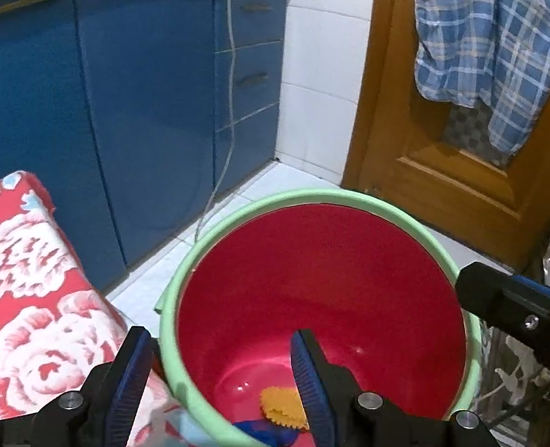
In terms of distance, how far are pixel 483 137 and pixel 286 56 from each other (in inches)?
28.37

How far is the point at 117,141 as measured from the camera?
0.646m

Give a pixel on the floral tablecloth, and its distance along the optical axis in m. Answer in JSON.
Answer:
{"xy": [40, 311], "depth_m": 0.174}

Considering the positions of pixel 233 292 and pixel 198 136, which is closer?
pixel 233 292

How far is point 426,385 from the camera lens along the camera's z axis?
0.253m

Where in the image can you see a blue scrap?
(265, 435)

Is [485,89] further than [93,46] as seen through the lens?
Yes

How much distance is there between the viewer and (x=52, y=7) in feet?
1.254

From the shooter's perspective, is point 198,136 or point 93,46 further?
point 198,136

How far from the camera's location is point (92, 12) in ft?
1.490

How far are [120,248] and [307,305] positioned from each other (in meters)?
0.581

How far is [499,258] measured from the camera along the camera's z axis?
1.049 m

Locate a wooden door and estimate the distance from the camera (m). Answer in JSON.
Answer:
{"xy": [468, 179], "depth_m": 0.998}

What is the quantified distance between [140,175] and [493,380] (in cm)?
98.6

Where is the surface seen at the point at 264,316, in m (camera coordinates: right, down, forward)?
(-0.012, 0.110, 0.389)

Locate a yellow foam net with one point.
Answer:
(282, 408)

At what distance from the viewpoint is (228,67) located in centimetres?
87.1

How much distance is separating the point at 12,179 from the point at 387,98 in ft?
3.365

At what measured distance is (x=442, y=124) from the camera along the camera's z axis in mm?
953

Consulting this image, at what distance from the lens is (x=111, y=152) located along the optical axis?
64.2 cm

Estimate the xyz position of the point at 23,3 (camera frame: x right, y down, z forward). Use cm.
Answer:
(-36.3, -35.4, 32.8)
